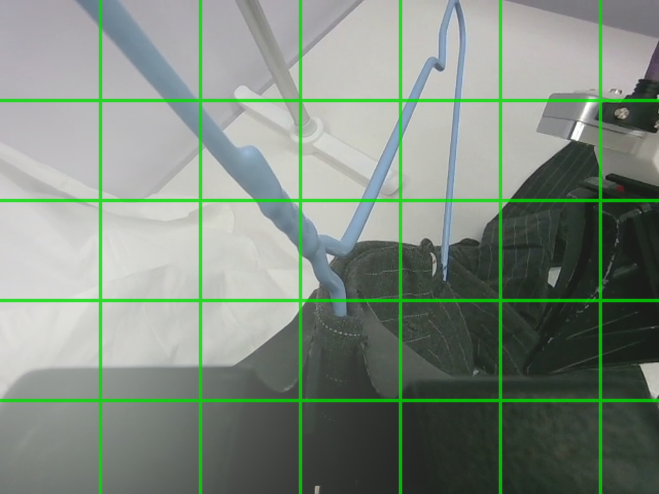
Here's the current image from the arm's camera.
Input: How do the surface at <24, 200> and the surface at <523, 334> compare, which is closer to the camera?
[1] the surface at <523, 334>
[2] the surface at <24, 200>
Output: 1
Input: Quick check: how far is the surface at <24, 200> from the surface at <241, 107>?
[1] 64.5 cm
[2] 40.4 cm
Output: 2
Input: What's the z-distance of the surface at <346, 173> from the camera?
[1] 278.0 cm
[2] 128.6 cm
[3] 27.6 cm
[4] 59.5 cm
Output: 4
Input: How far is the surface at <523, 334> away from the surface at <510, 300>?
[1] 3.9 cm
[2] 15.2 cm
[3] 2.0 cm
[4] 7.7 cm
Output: 4
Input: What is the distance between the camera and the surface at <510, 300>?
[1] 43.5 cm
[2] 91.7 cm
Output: 1
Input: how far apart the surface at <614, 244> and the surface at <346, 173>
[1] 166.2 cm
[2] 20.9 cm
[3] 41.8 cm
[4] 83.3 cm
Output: 3
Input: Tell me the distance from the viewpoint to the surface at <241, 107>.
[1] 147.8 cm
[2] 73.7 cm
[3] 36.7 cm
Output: 2
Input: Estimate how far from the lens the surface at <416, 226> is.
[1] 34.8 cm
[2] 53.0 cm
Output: 2
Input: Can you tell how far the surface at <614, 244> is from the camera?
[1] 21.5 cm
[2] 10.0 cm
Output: 1
